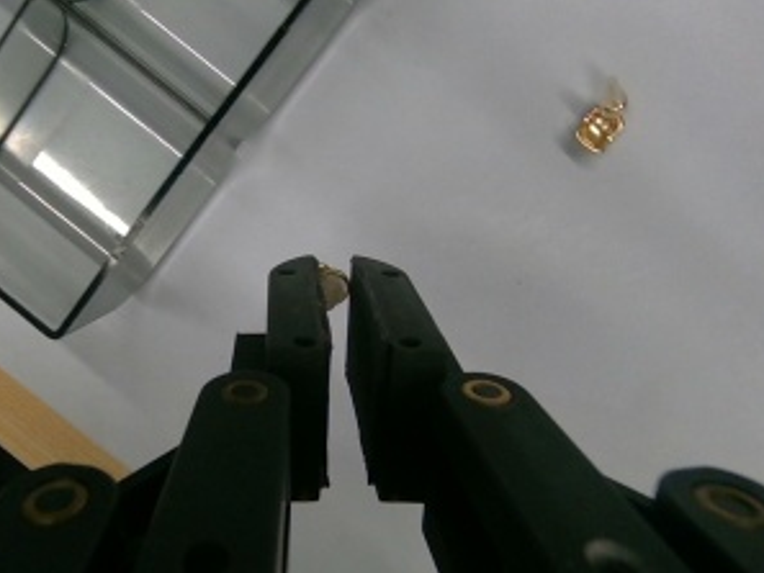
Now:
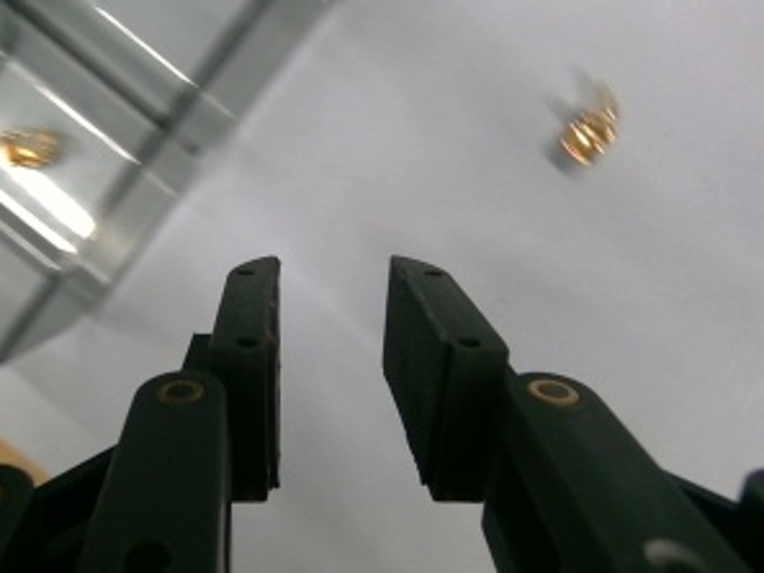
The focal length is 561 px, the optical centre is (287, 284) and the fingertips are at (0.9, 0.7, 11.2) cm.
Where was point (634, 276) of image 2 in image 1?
[641, 258]
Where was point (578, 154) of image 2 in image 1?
[589, 143]
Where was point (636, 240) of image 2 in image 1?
[644, 224]
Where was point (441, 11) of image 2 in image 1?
[461, 11]
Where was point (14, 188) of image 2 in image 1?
[68, 178]
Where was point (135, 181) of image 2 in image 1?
[180, 172]
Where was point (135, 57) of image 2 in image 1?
[178, 58]
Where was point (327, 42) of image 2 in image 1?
[354, 41]
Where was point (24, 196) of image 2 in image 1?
[77, 185]
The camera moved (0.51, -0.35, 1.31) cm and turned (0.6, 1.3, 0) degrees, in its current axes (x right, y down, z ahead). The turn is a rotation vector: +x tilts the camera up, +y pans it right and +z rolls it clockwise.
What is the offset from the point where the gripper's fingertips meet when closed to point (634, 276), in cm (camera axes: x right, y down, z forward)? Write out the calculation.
In image 1: (641, 258)
Lens distortion: small
With the camera's turn undone = (641, 258) rotated by (-0.6, -1.3, 0) degrees = (623, 264)
Shift in y = 264 − 276 = -12 px
Pixels from centre = 264 − 284 = -20 px
Depth = (focal length × move down − pixels from centre × move ahead) ÷ shift = (561 × (-0.35) − (-20) × 1.31) ÷ (-12) = (-196.35 − (-26.2)) ÷ (-12) = -170.15 ÷ (-12) = 14.2 cm
Right of the camera = (x − centre x) × depth ÷ focal length = (634 − 287) × 14.2 ÷ 561 = 8.8 cm
Down from the camera = (y − centre y) × depth ÷ focal length = (276 − 284) × 14.2 ÷ 561 = -0.2 cm
From the fingertips = (right, down, depth) − fingertips = (8.8, -0.2, 14.2) − (0.9, 0.7, 11.2) = (7.9, -0.9, 3.0) cm
Is that point where the fingertips would close? no
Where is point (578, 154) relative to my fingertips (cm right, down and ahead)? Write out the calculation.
In image 1: (589, 143)
Lens distortion: small
With the camera's turn undone = (589, 143) rotated by (-0.6, -1.3, 0) degrees = (572, 151)
Shift in x = 572 − 578 = -6 px, too small to triangulate
Estimated depth ≈ 14.0 cm
Right of the camera = (x − centre x) × depth ÷ focal length = (578 − 287) × 14.0 ÷ 561 = 7.3 cm
Down from the camera = (y − centre y) × depth ÷ focal length = (154 − 284) × 14.0 ÷ 561 = -3.2 cm
From the fingertips = (right, down, depth) − fingertips = (7.3, -3.2, 14.0) − (0.9, 0.7, 11.2) = (6.4, -3.9, 2.8) cm
Is that point where the fingertips would close? no
